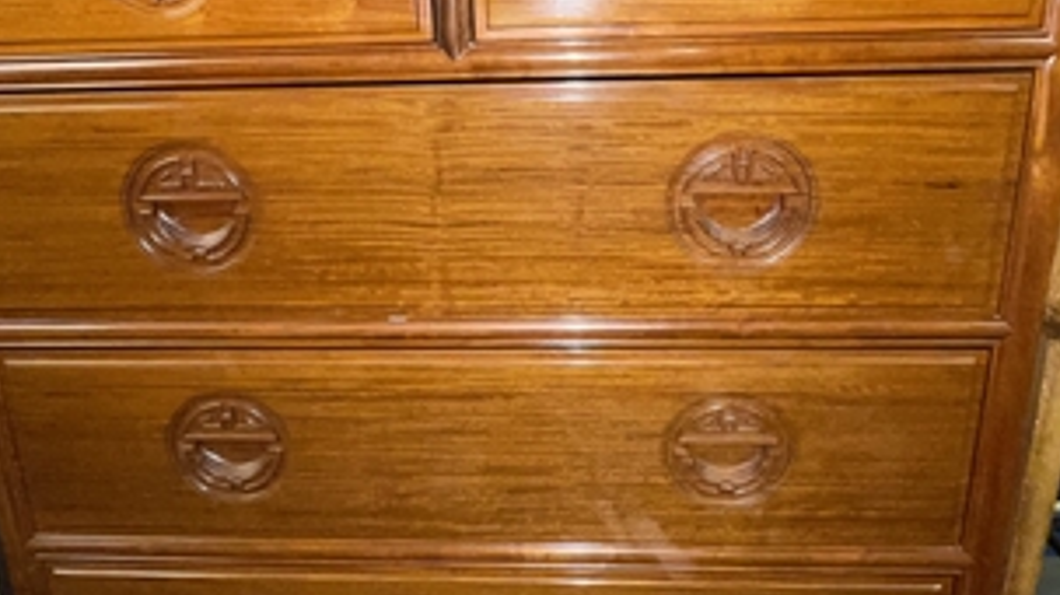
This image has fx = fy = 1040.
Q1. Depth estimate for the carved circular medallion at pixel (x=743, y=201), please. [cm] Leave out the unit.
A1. 79.0

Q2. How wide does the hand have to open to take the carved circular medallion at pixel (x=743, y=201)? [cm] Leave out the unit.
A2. 11.2

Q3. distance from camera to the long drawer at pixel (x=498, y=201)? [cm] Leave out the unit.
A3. 79.6

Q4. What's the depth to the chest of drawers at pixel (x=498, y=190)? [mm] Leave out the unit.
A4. 793

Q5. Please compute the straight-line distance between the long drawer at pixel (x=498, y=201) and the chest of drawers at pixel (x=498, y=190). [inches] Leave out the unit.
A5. 0.3

